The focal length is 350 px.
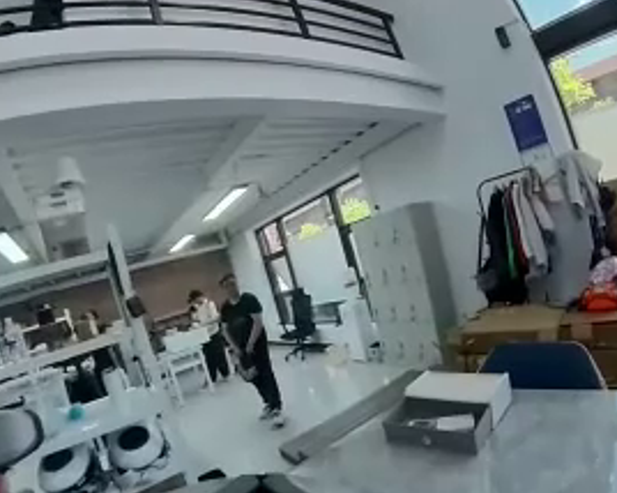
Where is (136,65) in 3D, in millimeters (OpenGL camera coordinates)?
(-924, 1046, -1755)

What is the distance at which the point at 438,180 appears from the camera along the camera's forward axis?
3687mm

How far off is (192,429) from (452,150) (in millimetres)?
4151

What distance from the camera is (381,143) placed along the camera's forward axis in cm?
417.5

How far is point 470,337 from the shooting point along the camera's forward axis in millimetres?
2215

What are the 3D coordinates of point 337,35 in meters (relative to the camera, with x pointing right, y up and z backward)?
(0.298, 1.991, -3.146)

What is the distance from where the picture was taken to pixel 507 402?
77.0cm

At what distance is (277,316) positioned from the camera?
5.922 m

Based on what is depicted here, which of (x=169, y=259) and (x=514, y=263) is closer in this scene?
(x=514, y=263)

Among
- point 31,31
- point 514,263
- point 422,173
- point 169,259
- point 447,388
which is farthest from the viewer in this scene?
point 169,259

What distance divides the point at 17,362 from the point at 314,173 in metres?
4.423

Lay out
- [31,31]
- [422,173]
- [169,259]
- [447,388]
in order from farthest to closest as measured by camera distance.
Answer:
[169,259], [422,173], [31,31], [447,388]

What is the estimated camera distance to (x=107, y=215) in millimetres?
3953

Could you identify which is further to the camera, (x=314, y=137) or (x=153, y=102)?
(x=314, y=137)

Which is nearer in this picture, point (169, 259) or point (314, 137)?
point (314, 137)

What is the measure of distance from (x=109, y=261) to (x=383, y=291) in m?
3.085

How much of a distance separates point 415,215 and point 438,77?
143.7 cm

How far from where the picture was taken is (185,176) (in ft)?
12.405

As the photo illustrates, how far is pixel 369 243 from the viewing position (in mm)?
4046

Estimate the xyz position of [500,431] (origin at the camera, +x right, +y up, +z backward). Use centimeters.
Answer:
(44.6, -39.8, -67.2)

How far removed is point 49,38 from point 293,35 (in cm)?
194.1

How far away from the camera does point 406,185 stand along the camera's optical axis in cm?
403.4

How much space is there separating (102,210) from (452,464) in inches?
168.91
